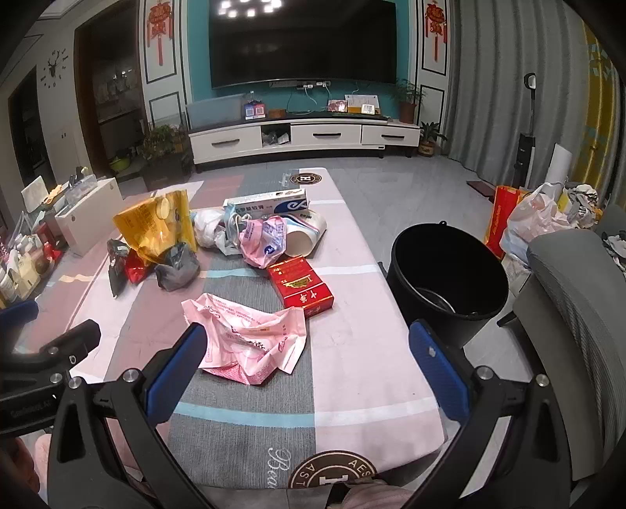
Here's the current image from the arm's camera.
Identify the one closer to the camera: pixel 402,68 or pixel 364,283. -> pixel 364,283
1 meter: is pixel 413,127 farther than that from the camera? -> yes
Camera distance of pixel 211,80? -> 1.54 meters
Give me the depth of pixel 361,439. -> 0.18 meters
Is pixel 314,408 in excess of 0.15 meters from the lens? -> yes
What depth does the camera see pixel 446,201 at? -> 1.42 meters
